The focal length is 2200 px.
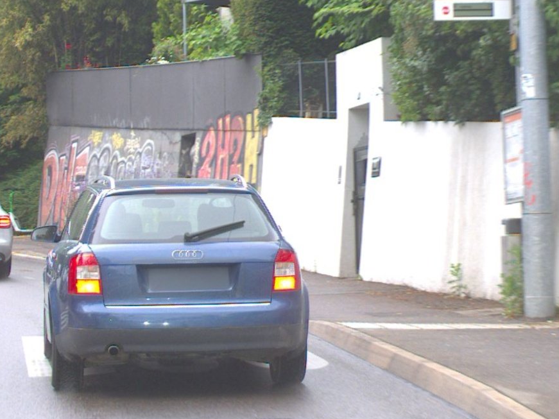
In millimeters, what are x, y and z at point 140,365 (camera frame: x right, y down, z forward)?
(-881, 980, 13932)

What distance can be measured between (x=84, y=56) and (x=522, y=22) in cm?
2955

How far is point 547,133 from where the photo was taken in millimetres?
19970

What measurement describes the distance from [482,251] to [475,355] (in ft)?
27.0

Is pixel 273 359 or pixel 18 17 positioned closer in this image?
pixel 273 359

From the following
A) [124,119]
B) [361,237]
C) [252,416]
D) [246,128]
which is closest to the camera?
[252,416]

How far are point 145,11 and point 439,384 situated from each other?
36.1 metres

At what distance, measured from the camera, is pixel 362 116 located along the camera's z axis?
29747 mm

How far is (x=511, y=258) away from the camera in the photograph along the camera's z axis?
22901mm

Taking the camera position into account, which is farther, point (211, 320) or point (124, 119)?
point (124, 119)

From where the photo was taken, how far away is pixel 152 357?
1369 cm

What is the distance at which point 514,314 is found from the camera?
834 inches

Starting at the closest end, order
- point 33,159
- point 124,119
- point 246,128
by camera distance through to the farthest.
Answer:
point 246,128
point 124,119
point 33,159

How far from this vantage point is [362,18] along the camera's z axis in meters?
30.0

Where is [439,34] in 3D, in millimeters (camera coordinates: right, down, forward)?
(1693, -1833, 23232)

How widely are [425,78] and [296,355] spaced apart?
10.6 metres

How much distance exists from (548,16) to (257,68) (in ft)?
52.2

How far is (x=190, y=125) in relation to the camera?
133 feet

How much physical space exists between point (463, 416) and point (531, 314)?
7157mm

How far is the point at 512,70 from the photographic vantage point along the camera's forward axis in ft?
76.6

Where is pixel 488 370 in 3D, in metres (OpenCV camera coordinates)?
(1.38, 1.06, 14.59)

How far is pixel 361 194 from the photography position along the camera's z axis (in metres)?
29.6
